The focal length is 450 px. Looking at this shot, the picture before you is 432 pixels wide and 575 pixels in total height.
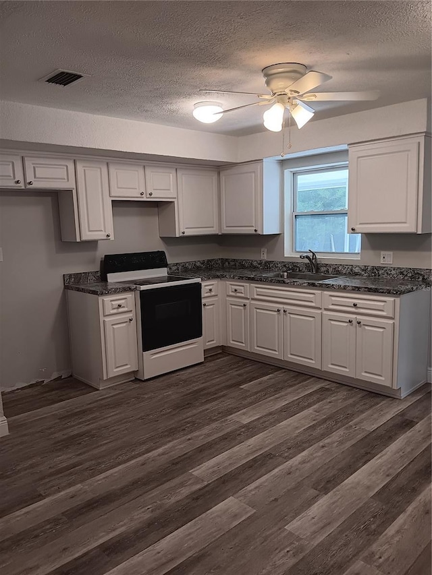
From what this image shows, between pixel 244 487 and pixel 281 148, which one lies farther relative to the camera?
pixel 281 148

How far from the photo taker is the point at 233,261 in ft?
18.2

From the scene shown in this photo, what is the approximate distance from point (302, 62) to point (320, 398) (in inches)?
97.3

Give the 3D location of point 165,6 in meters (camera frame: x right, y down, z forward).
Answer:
(-0.21, -1.17, 1.88)

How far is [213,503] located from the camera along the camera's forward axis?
2.37 metres

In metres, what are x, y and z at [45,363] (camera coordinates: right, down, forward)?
(-1.59, 0.71, 4.23)

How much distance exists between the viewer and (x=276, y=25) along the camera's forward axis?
2090mm

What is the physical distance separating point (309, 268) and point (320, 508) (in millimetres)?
2805

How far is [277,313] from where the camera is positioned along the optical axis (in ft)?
14.3

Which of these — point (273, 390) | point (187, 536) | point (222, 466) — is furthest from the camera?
point (273, 390)

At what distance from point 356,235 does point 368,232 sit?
0.56m

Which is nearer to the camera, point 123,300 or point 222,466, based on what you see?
point 222,466

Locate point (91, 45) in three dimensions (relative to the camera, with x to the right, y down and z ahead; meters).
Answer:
(-0.62, -1.21, 2.27)

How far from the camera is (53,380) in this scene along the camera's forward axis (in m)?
4.28

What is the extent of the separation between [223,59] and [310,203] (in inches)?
102

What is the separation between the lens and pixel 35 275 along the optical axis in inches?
161

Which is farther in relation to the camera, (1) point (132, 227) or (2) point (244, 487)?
(1) point (132, 227)

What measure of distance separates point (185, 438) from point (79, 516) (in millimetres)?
930

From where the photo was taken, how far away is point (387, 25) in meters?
2.11

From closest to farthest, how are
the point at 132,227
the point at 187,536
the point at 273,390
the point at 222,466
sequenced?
the point at 187,536
the point at 222,466
the point at 273,390
the point at 132,227

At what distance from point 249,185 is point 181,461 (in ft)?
10.00

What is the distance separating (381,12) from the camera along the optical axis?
1977mm

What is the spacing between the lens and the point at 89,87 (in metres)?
2.95
